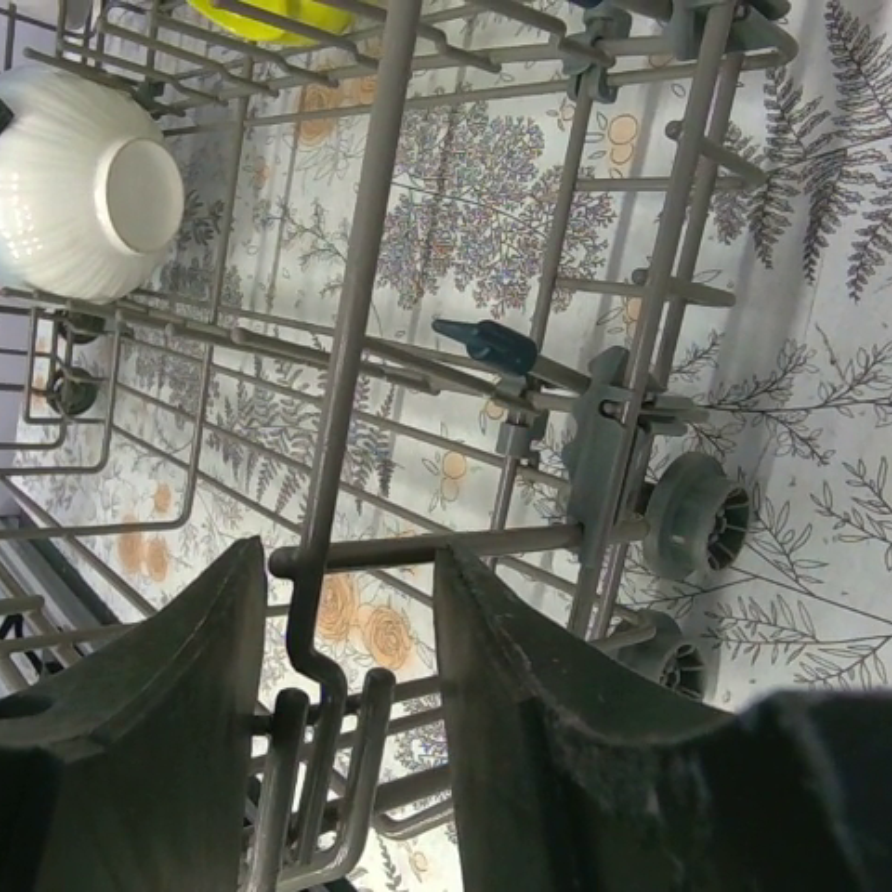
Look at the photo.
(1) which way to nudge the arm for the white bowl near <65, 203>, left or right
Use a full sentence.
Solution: The white bowl near <65, 203> is positioned to the gripper's left.
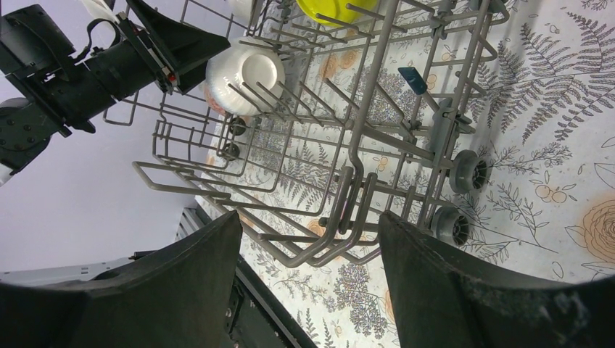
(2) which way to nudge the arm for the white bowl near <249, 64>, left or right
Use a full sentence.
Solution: The white bowl near <249, 64> is positioned to the gripper's left.
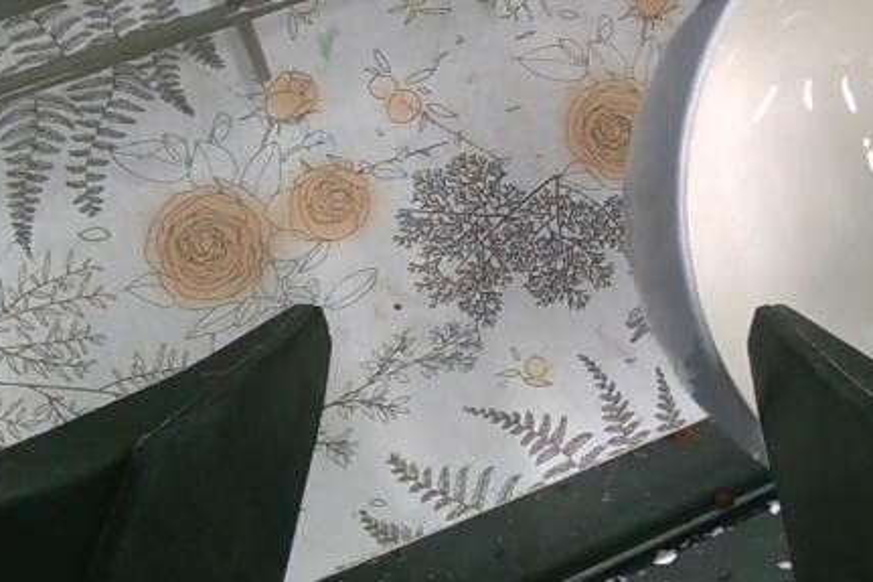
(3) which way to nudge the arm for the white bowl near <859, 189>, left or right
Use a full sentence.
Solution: The white bowl near <859, 189> is positioned to the gripper's right.
